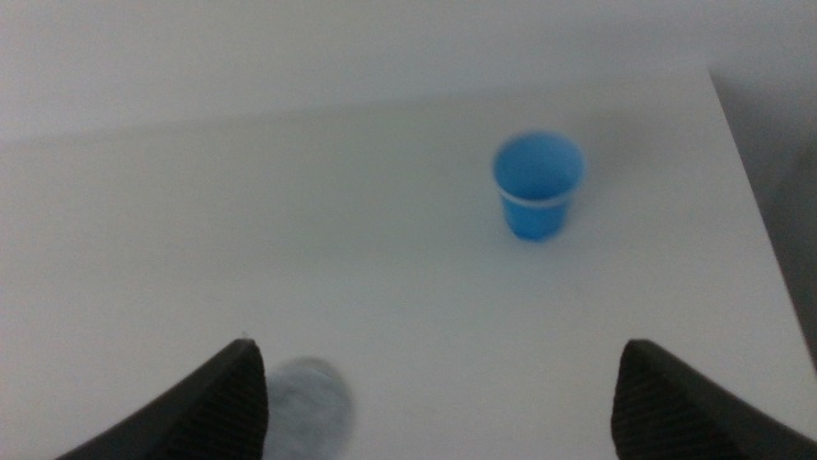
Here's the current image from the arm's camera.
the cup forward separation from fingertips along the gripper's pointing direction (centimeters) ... 36.0
